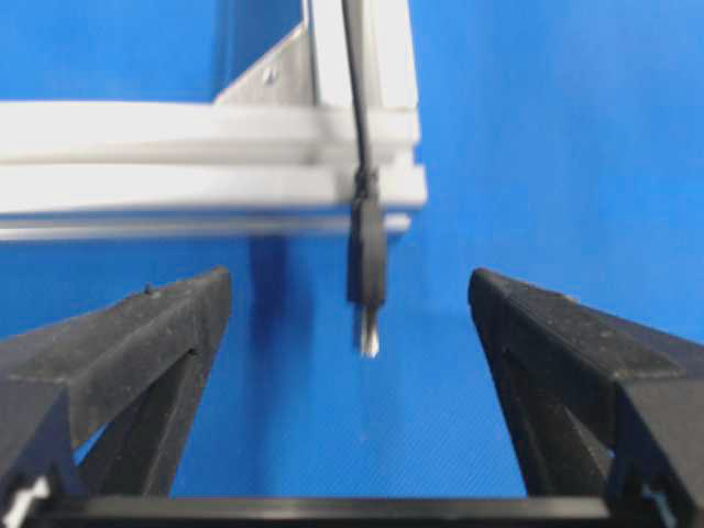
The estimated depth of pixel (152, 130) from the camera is 8 in.
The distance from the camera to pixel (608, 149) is 10 in.
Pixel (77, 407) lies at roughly 3 in from the camera.
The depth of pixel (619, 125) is 10 in.
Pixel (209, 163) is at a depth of 8 in.
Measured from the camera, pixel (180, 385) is 5 in away.
